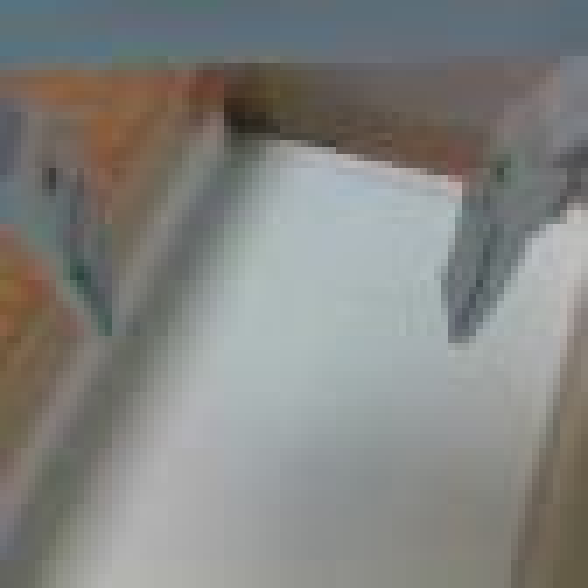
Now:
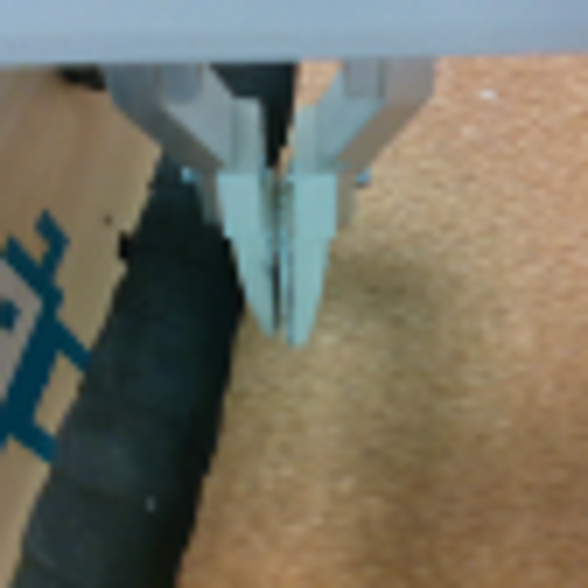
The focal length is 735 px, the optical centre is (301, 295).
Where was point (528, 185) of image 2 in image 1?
out of view
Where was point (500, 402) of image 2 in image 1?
out of view
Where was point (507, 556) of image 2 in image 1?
out of view
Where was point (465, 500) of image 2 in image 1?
out of view
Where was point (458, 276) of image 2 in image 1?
out of view
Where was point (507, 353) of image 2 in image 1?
out of view
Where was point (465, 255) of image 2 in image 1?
out of view
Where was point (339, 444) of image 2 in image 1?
out of view
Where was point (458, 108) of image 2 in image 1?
out of view
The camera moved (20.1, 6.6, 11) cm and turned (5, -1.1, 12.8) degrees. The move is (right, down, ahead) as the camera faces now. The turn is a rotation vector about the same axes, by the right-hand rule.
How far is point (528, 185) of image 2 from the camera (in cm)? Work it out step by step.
In image 1: out of view, so can't triangulate
Estimated depth ≈ 36.0 cm
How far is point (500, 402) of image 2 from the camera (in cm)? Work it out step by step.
In image 1: out of view, so can't triangulate
Estimated depth ≈ 30.5 cm
